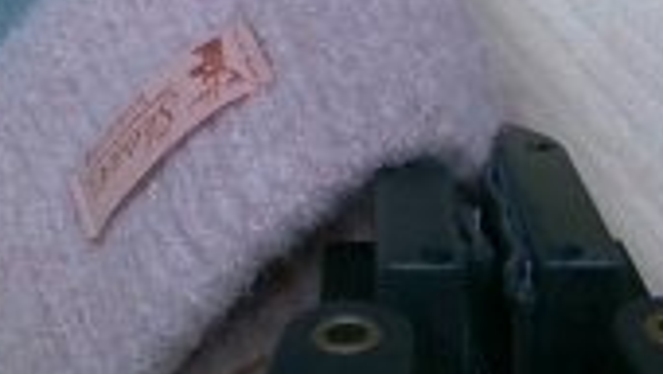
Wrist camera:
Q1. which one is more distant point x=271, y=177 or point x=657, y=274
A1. Point x=657, y=274, I'd say.

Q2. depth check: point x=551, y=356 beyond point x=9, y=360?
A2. no

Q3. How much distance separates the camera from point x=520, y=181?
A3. The camera is 3.4 in from point x=520, y=181.

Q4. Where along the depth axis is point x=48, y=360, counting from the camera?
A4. About 4.0 in.

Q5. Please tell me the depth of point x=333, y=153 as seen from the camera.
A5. Close to 3.4 in.

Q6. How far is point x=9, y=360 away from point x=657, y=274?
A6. roughly 3.9 in

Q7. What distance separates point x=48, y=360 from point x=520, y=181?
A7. 2.3 in or so.

